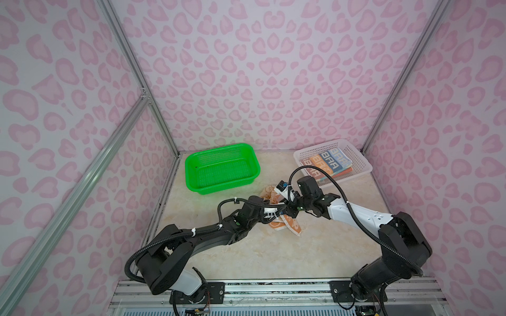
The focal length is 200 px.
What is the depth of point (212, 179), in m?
1.094
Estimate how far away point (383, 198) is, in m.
1.060
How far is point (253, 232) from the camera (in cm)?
90.8
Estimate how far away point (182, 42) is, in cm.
81.1
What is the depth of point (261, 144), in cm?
123.4
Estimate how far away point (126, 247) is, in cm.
82.7
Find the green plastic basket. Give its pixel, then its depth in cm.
(207, 171), 113.6 cm
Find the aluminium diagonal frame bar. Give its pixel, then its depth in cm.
(63, 215), 53.2 cm
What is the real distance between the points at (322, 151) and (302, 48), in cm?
54.0
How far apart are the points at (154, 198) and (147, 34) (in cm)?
75.3
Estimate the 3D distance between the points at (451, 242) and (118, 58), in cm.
144.7
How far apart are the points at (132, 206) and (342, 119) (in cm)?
113.9
